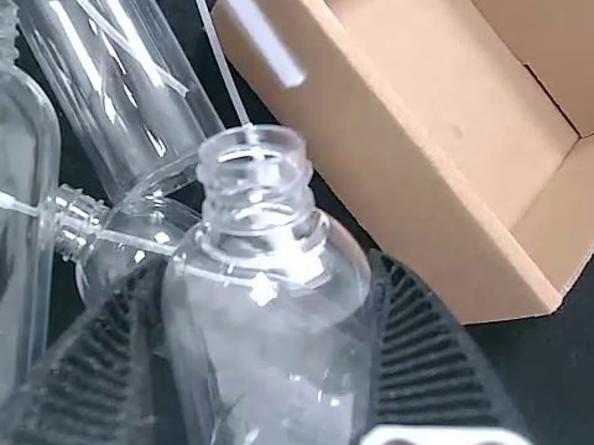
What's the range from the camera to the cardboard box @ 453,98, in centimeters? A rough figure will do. 27
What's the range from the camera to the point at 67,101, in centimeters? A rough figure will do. 17
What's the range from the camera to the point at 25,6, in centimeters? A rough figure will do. 17
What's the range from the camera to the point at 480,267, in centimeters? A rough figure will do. 19
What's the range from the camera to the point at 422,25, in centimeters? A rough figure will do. 27
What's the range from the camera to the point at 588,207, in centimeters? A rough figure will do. 23
